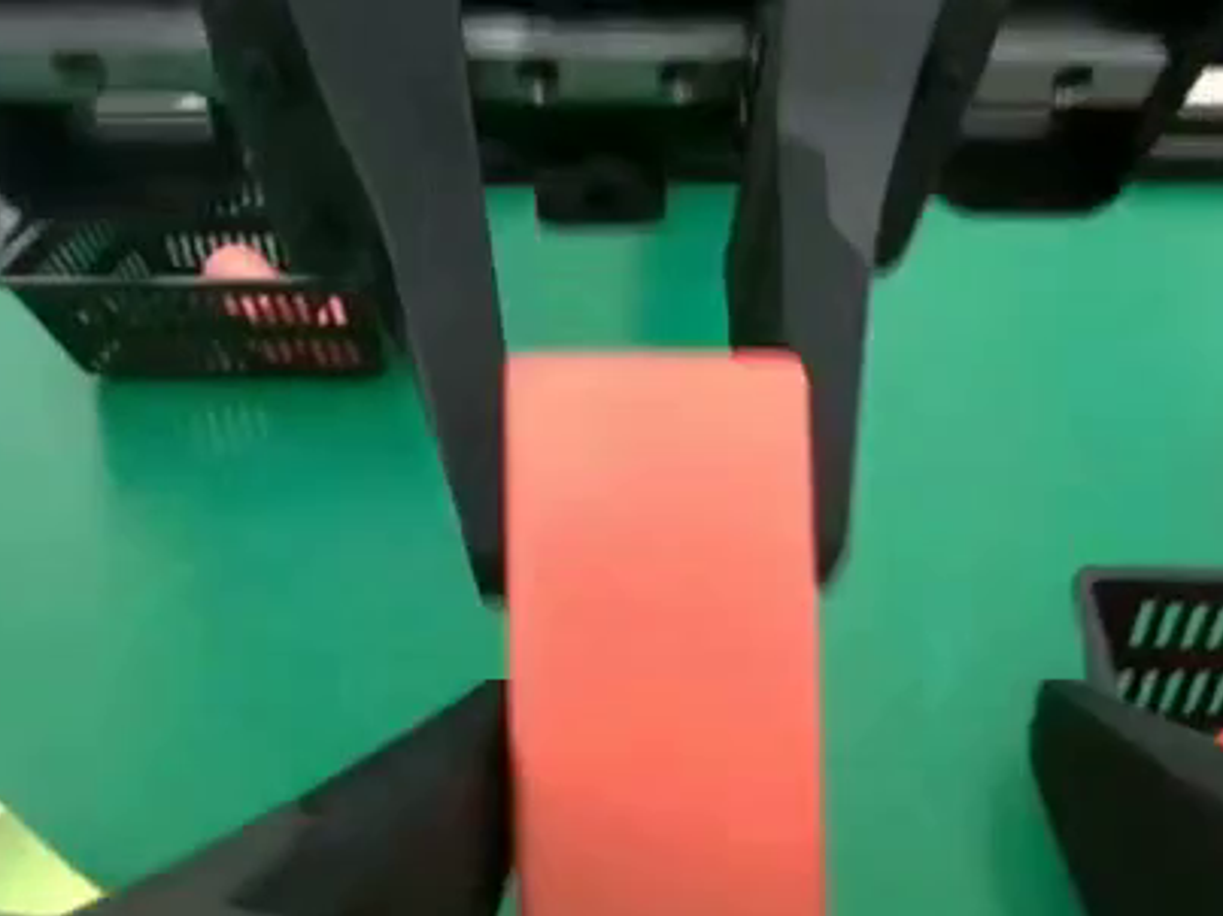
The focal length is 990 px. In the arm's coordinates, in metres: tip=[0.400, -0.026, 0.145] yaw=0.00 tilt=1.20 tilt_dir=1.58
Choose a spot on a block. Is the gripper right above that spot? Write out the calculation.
Block: pixel (666, 671)
Spot straight below the gripper: (780, 719)
Offset right in the image ≈ -0.012 m
Offset up in the image ≈ -0.011 m, after correcting for the viewing angle (in raw pixels, the point is above the landing spot)
Image right, in the arm's axes = (cos(yaw), sin(yaw)) = (cos(0.00), sin(0.00)) = (1.000, 0.000)
Image up, in the arm's axes = (-sin(yaw), cos(yaw)) = (0.000, 1.000)
Move = offset right × image right + offset up × image up = -0.012 × (1.000, 0.000) + (-0.011) × (0.000, 1.000) = (-0.012, -0.011) m
Target = tip + move = (0.400, -0.026) + (-0.012, -0.011) = (0.388, -0.037) m
Distance to move = √((-0.012)² + (-0.011)²) = 0.016 m
Lined up (within 0.02 m)? 0.016 < 0.02, so yes
